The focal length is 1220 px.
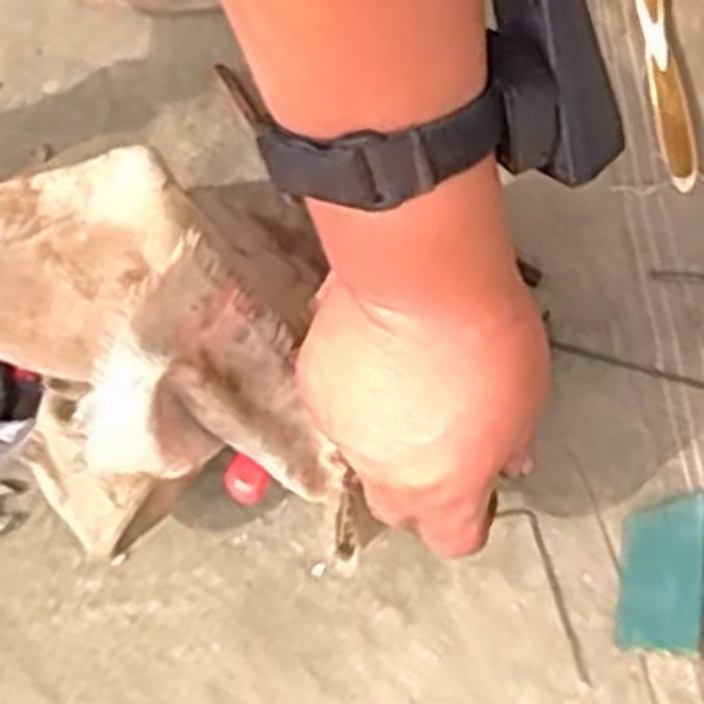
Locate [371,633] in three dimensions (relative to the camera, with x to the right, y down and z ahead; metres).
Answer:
(0.009, 0.117, 0.518)

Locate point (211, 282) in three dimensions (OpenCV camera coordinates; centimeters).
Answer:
(-5.3, -2.6, 46.1)

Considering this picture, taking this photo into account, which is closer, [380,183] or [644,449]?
[380,183]

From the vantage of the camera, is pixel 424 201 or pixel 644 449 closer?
pixel 424 201

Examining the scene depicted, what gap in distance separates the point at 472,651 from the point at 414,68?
0.272 meters

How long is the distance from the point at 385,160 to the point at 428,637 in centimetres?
24.0

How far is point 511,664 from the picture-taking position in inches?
20.09

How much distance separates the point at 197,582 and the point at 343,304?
163 millimetres

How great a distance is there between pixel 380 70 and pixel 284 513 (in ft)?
0.853

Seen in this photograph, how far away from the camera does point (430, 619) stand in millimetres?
519

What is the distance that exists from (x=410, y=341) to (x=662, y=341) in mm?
197

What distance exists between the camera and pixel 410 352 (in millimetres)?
414

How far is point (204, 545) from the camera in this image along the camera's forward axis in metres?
0.538

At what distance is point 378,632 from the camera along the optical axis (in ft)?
1.701

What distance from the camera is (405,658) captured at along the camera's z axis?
1.686ft

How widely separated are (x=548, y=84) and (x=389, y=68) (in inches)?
2.52

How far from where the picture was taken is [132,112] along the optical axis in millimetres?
626

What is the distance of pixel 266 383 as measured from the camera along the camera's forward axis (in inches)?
18.85

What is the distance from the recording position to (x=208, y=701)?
1.673ft

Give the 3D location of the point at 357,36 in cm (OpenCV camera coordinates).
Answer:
(0.1, -8.4, 31.9)
